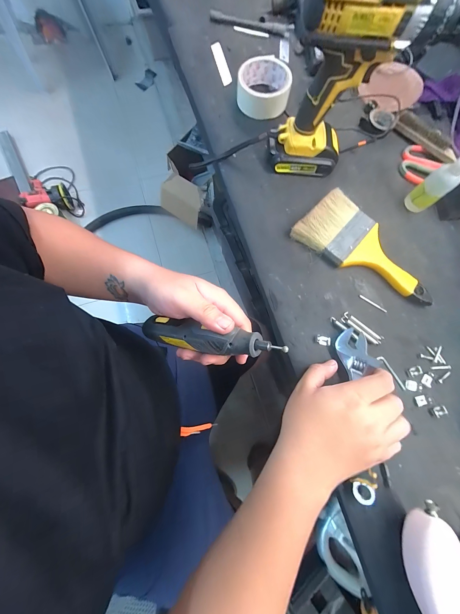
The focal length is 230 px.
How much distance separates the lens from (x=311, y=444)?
0.811 feet

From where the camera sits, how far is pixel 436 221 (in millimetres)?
392

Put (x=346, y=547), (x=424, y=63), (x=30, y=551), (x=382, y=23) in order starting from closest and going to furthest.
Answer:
(x=30, y=551) → (x=382, y=23) → (x=424, y=63) → (x=346, y=547)

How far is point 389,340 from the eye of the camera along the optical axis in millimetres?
336

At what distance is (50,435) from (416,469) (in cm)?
41.7

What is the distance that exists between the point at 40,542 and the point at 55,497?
25 millimetres

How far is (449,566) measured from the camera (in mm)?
252

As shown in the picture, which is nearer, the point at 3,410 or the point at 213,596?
the point at 3,410

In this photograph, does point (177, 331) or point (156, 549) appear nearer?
point (177, 331)

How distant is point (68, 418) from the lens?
0.202m

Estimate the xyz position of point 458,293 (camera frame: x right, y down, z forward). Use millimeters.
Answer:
(357, -20, 360)

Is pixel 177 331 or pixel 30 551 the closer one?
pixel 30 551

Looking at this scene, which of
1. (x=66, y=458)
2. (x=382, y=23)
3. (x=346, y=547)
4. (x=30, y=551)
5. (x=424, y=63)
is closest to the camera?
(x=30, y=551)

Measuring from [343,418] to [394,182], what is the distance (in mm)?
411

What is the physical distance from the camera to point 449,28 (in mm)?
230

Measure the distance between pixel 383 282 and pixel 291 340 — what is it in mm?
173

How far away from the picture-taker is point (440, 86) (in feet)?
1.498

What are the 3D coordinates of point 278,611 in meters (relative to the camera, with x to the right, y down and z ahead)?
(0.046, 0.288, 0.218)

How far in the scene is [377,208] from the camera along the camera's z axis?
0.379m

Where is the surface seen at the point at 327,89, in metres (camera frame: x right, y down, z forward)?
(0.122, -0.271, 0.288)

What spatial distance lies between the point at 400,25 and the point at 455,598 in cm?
59.2

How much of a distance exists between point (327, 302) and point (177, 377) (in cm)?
32.5

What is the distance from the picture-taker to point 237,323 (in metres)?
0.262
